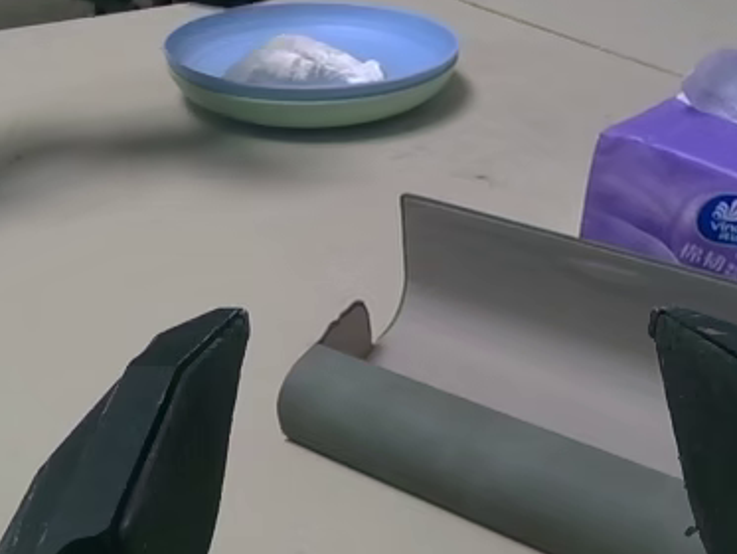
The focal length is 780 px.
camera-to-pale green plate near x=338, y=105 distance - 438 mm
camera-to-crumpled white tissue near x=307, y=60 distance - 447 mm
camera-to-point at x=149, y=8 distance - 698 mm
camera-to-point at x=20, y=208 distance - 379 mm
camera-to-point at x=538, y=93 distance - 527 mm
